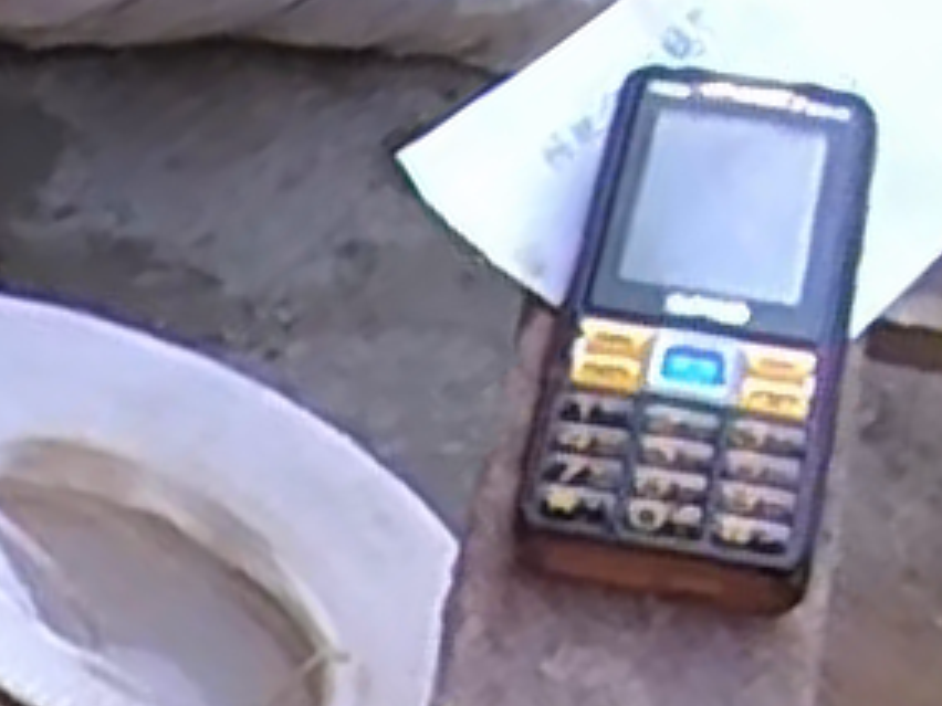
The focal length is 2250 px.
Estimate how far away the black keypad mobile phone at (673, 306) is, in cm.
47.0
